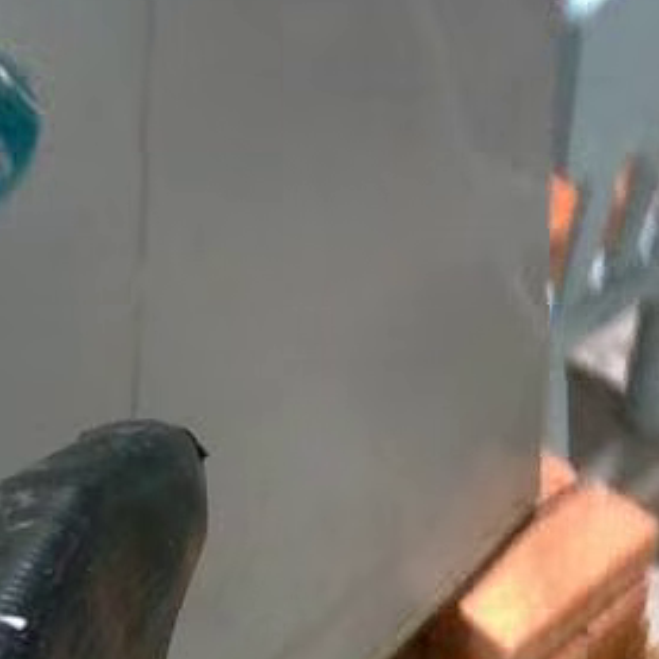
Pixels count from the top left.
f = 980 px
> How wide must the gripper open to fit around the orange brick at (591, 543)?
Roughly 9.1cm.
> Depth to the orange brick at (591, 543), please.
Roughly 87.7cm.
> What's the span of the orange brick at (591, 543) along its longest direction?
Roughly 21.6cm.
